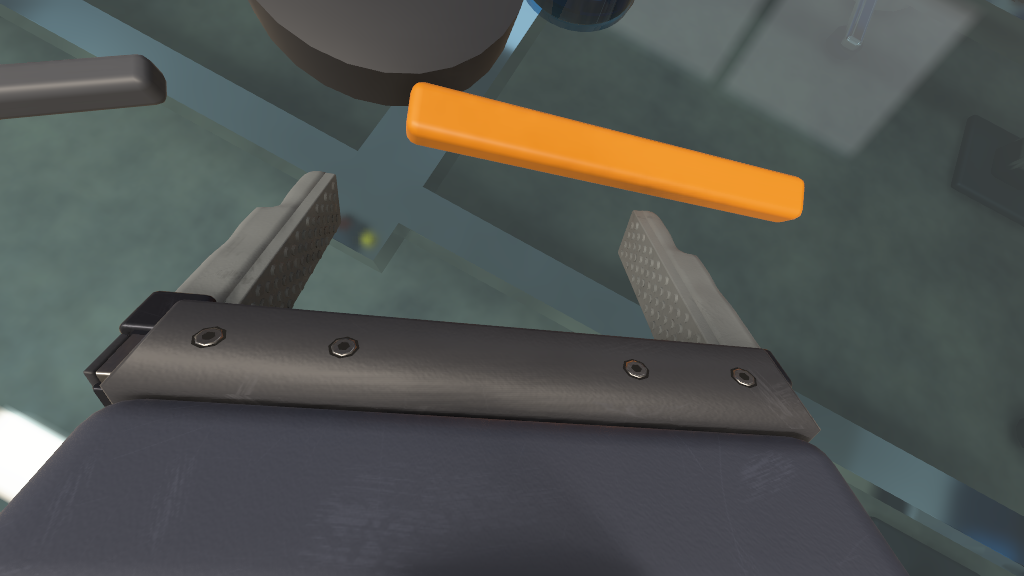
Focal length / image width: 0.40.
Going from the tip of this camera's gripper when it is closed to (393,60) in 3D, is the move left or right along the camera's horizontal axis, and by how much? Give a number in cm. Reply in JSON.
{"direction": "left", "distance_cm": 3.3}

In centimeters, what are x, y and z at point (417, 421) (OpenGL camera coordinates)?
(-1.4, -1.9, -6.1)

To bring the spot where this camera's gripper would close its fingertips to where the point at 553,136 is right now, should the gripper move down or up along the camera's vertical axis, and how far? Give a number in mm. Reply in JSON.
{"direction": "up", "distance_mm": 24}

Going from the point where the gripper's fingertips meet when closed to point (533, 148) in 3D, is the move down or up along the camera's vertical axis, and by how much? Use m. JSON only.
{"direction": "up", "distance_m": 0.019}

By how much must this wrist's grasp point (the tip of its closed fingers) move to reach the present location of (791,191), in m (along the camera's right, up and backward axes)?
(0.122, 0.011, -0.009)

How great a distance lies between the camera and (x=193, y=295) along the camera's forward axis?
0.285ft

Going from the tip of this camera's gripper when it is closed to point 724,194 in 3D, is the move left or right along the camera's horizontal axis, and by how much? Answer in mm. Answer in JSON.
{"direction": "right", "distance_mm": 91}

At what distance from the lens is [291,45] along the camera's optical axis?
0.152 meters

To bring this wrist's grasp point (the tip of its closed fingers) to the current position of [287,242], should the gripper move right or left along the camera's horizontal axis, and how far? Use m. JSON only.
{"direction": "left", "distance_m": 0.051}

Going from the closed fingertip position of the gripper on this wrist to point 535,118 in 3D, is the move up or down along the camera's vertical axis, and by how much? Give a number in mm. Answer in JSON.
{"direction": "up", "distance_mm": 30}

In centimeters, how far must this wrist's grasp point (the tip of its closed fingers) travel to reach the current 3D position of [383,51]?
6.7

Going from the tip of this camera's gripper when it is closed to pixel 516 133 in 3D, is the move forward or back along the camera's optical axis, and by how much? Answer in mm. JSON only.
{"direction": "back", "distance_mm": 20}

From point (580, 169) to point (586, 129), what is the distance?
0.046 ft

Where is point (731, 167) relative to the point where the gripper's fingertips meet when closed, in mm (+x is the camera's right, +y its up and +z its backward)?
(94, 19, -2)

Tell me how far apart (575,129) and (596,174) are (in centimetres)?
1.7

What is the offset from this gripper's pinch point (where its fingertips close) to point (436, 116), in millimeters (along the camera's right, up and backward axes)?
(-15, 27, 27)

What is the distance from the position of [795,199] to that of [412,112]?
152 millimetres

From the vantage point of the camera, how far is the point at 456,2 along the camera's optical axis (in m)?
0.153

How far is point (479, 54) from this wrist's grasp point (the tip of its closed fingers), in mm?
60

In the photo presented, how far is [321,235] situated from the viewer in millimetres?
139
